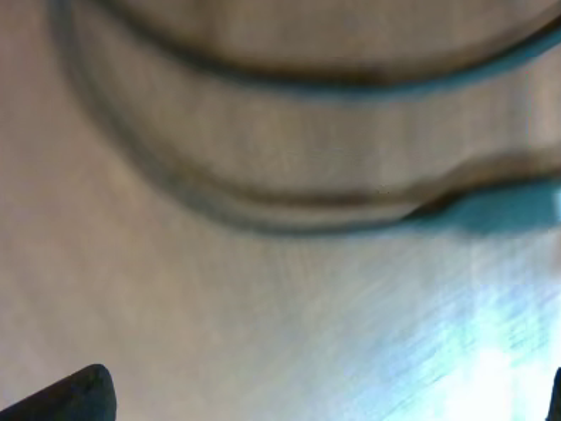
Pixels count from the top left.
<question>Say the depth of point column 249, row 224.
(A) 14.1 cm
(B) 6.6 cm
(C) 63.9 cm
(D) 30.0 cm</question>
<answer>A</answer>
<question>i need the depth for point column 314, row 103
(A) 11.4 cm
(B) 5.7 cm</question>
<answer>A</answer>
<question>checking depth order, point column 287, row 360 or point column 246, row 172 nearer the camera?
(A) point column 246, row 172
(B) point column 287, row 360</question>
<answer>A</answer>
